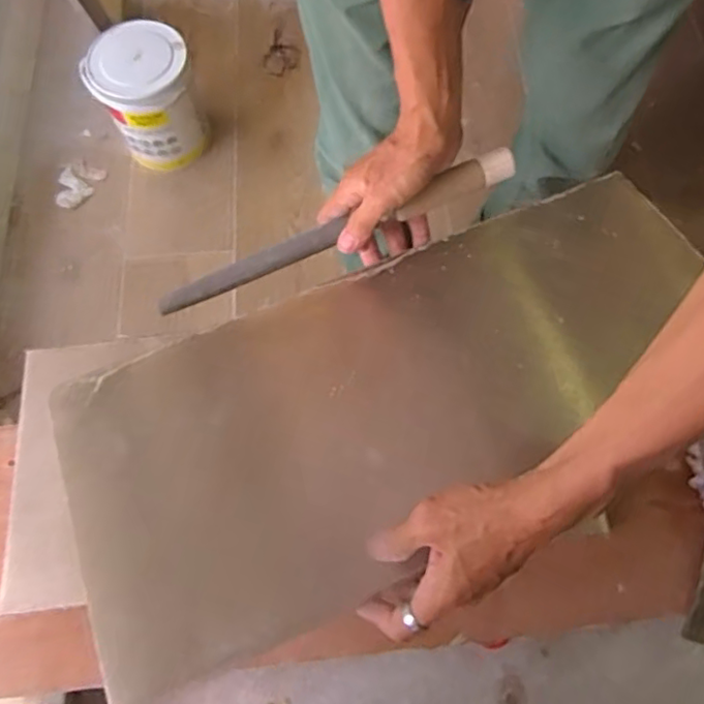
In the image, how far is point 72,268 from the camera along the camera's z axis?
114.9cm

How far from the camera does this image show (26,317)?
116.5 centimetres

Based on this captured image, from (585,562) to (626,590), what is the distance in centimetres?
4.0

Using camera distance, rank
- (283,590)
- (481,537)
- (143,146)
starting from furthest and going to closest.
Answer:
(143,146), (283,590), (481,537)

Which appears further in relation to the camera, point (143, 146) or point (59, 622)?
point (143, 146)

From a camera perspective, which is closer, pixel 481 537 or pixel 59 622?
pixel 481 537

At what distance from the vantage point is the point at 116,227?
118.3cm

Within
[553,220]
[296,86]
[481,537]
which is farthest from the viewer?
[296,86]

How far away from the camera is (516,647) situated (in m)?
0.625

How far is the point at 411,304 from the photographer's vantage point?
533mm

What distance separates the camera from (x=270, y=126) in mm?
1276

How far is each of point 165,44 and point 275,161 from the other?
0.279 metres

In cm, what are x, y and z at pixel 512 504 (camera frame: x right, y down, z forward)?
(9.2, 8.8, 36.8)

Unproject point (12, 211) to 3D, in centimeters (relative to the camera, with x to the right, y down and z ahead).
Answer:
(-64.8, -27.0, 122.0)

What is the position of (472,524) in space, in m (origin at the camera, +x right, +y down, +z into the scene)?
(0.071, 0.101, 0.376)

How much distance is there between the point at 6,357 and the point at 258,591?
0.895 m

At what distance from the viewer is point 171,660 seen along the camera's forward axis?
0.406 m

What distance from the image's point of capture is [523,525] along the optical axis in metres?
0.364

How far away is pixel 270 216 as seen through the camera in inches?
46.99

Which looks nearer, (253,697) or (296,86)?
(253,697)

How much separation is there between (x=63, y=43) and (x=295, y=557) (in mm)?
1417

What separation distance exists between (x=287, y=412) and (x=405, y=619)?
170 millimetres

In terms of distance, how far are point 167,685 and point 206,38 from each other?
4.381 feet
